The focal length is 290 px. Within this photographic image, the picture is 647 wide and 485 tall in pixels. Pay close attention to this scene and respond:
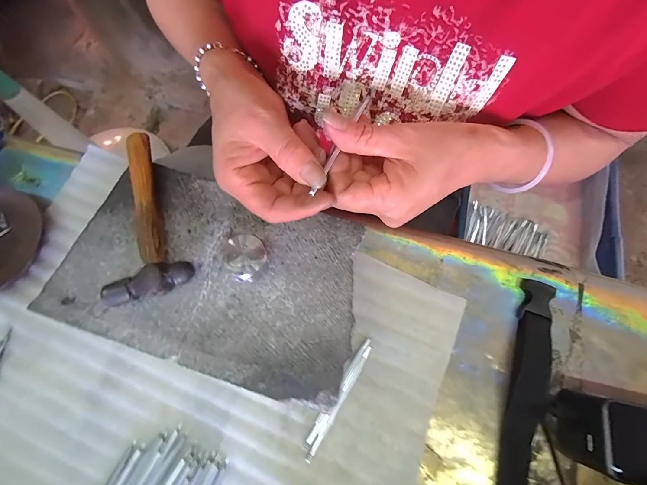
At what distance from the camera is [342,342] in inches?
8.68

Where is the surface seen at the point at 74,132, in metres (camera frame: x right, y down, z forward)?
(-0.651, -0.287, 0.760)

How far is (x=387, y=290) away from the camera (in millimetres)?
281

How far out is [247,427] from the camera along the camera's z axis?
0.809 feet

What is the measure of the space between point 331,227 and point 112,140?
119.5cm

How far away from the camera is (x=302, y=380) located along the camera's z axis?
0.212 metres

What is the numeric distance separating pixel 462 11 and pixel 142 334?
1.006 ft

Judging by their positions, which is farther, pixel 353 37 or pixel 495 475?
pixel 495 475

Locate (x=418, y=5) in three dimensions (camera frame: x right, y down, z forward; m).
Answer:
(0.058, -0.146, 0.180)

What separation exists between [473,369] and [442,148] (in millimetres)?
205

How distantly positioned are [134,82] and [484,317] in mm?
1326

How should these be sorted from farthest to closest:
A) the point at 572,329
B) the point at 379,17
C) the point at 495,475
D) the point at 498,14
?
the point at 572,329 → the point at 495,475 → the point at 379,17 → the point at 498,14

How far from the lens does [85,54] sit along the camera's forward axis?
46.08 inches

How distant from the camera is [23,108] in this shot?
659mm

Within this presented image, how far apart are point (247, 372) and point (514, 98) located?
0.277 metres

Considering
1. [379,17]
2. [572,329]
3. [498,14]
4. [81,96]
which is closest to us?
[498,14]

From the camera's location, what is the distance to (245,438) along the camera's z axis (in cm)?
24.5

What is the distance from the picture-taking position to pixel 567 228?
1.988 feet

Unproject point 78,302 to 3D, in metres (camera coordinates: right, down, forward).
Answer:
(-0.194, 0.048, 0.230)

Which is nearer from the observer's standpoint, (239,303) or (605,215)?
(239,303)

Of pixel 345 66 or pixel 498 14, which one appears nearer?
pixel 498 14

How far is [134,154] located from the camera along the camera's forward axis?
0.854 ft

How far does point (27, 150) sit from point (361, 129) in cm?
41.3
